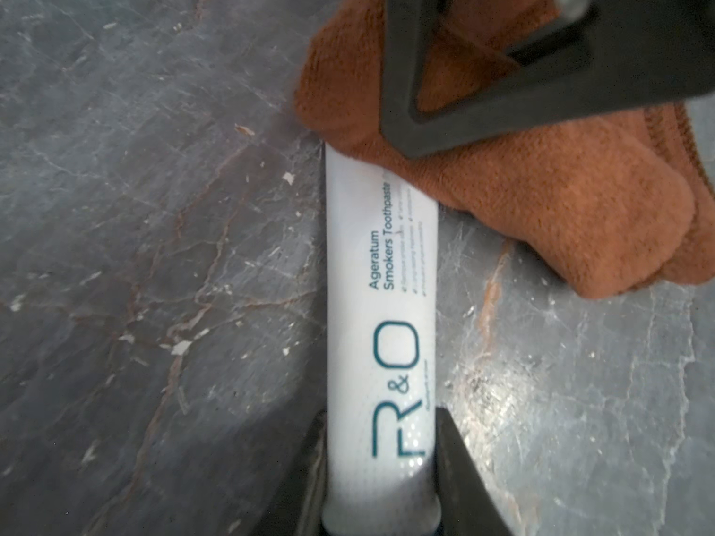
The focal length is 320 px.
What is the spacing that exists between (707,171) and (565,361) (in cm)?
13.2

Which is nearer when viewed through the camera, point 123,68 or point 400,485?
point 400,485

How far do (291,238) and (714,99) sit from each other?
24.3 centimetres

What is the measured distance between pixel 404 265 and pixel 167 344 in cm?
7.6

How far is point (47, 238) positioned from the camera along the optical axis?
0.348ft

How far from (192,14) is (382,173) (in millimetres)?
107

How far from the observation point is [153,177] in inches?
4.50

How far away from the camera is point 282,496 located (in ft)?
0.225

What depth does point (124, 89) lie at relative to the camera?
0.122 m

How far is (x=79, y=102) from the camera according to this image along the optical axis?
11.9 centimetres

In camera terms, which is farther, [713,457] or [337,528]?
[713,457]

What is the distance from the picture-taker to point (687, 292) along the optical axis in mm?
126

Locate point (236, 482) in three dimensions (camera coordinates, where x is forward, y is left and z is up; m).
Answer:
(0.095, 0.034, -0.057)

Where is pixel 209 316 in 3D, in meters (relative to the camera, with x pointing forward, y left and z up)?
(0.105, 0.046, -0.014)

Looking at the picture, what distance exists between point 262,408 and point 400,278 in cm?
5.6

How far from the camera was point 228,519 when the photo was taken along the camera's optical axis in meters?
0.092

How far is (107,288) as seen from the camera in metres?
0.104

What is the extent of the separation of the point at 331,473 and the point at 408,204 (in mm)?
73

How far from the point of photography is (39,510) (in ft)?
0.294

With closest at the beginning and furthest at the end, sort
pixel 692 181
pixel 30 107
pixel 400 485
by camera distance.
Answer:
pixel 400 485 < pixel 692 181 < pixel 30 107

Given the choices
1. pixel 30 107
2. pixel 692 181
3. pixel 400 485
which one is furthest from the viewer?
pixel 30 107

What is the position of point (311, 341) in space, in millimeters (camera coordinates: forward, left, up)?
(106, 15, -22)

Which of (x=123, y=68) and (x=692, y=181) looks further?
(x=123, y=68)
